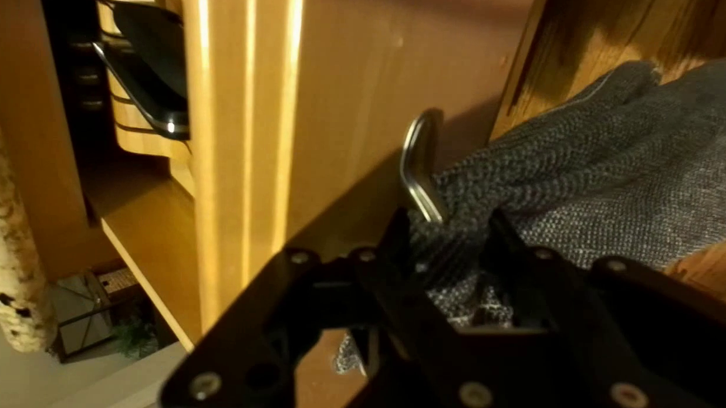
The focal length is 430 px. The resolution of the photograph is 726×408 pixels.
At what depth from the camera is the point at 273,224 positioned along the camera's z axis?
14.2 cm

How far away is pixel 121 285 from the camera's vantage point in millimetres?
3571

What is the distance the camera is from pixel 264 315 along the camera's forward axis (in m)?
0.099

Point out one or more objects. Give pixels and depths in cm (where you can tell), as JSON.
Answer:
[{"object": "curved metal handle", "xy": [423, 143], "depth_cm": 16.4}, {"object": "grey cloth", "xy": [591, 167]}]

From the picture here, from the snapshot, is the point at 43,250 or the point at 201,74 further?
the point at 43,250

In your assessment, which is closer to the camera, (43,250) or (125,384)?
(43,250)

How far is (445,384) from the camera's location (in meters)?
0.071

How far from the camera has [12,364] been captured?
329.2 centimetres

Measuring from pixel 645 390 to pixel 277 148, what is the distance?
105 millimetres

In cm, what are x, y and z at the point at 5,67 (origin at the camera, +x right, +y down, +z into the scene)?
(-22.4, -8.6, 27.4)

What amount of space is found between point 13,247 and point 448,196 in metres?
0.314

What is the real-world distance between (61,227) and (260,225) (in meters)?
0.291

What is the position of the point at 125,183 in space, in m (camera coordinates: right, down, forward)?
(-0.208, -0.018, 0.381)

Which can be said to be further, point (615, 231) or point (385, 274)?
point (615, 231)

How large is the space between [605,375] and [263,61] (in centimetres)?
10.6

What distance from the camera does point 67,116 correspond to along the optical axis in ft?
1.050

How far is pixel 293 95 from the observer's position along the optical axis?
123 millimetres

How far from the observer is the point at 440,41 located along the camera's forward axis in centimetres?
15.3
